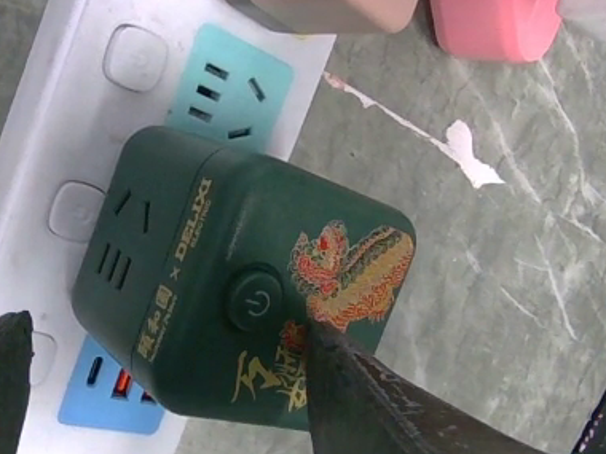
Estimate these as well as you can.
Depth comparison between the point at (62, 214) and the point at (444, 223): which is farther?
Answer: It would be the point at (444, 223).
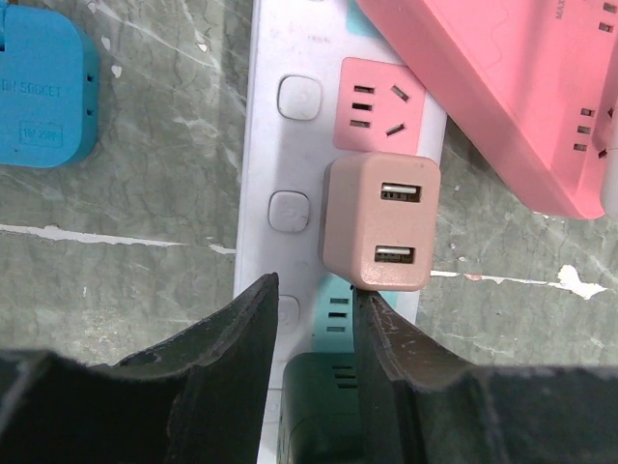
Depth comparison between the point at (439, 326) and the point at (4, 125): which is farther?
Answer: It would be the point at (439, 326).
